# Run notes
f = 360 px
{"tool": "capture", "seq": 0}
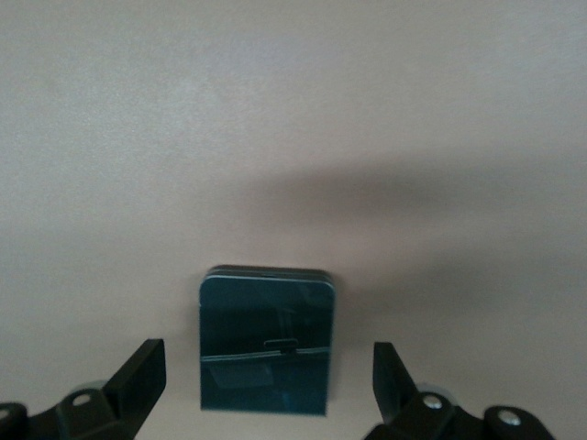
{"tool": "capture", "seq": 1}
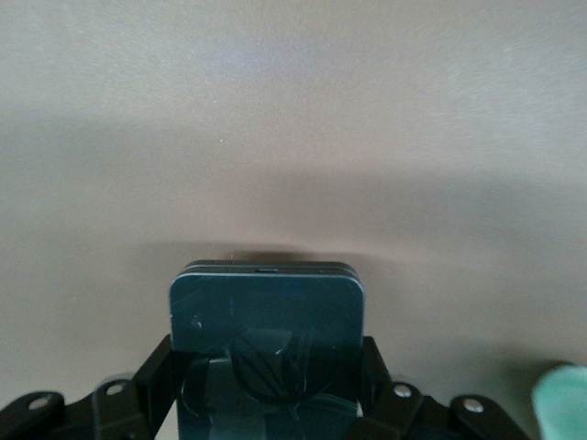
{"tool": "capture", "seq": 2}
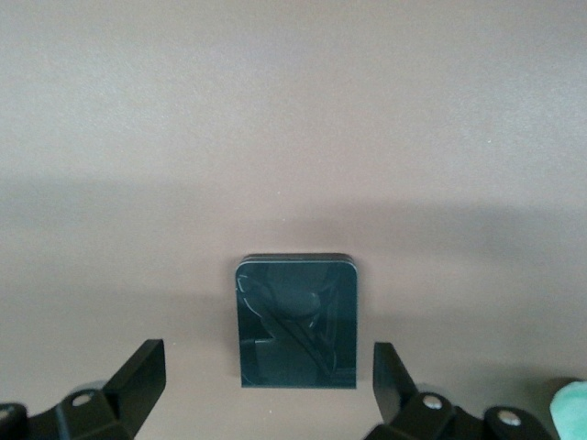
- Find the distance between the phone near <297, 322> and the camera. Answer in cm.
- Depth: 21.0 cm.
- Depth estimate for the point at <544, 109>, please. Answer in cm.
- Depth: 19.8 cm.
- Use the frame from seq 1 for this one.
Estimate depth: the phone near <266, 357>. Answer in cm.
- About 13.5 cm.
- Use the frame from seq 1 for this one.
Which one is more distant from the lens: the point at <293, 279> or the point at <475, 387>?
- The more distant is the point at <475, 387>.
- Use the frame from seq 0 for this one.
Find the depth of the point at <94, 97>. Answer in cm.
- I'd say 17.9 cm.
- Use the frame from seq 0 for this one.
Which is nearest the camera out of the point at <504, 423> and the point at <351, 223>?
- The point at <504, 423> is closer.
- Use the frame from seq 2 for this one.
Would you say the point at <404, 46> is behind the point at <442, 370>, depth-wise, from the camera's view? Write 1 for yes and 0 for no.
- 0
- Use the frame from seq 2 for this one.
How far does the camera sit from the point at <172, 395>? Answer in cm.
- The depth is 23.8 cm.
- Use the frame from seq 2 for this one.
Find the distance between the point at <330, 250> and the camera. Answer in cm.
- 21.7 cm from the camera.
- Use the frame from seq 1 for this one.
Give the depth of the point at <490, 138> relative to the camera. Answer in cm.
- The point at <490, 138> sits about 15.6 cm away.
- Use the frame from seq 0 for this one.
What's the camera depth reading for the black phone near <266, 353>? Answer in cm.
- Close to 18.8 cm.
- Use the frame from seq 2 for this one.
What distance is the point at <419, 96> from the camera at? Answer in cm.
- The depth is 20.0 cm.
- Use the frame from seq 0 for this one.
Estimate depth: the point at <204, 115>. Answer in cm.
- I'd estimate 18.0 cm.
